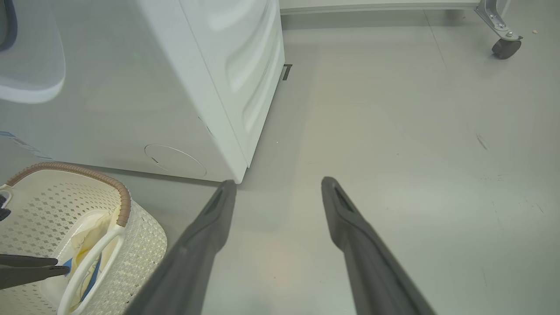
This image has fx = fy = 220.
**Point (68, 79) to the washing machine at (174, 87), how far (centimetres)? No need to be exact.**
15

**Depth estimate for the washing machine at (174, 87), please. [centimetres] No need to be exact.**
23

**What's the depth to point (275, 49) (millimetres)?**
546

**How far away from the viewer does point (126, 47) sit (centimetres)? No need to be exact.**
20

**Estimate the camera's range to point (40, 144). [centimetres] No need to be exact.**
45

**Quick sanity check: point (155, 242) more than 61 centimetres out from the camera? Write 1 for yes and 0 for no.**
0

